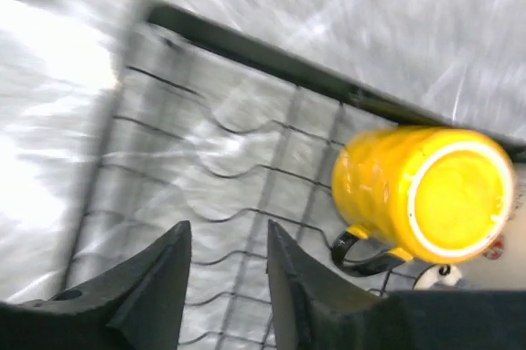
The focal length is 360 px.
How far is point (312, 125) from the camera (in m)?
0.30
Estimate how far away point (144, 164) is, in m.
0.28
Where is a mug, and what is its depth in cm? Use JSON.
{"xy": [427, 191], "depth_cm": 20.6}
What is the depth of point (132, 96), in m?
0.28
